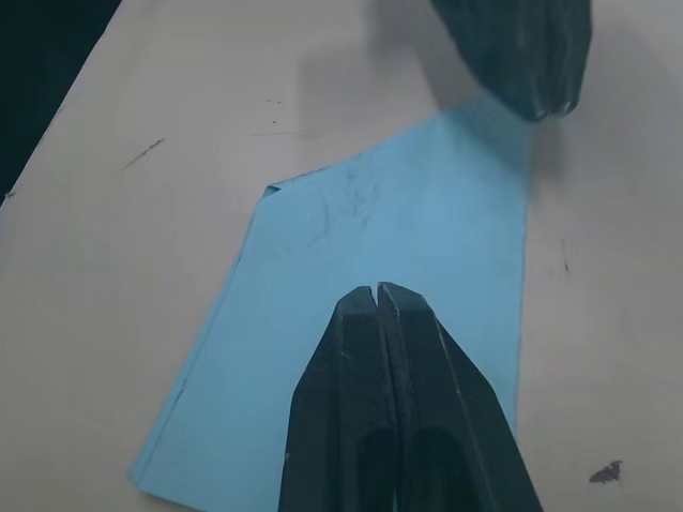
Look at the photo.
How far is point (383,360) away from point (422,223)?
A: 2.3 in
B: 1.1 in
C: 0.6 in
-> A
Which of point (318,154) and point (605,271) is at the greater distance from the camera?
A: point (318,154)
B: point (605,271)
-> A
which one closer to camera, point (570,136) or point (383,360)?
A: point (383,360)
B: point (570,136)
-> A
